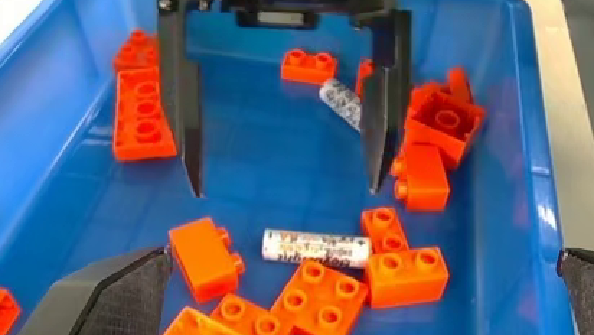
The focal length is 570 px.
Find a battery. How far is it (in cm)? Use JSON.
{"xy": [283, 246], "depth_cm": 23.7}
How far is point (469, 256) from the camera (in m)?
0.24
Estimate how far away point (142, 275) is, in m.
0.09
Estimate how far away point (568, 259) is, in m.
0.10
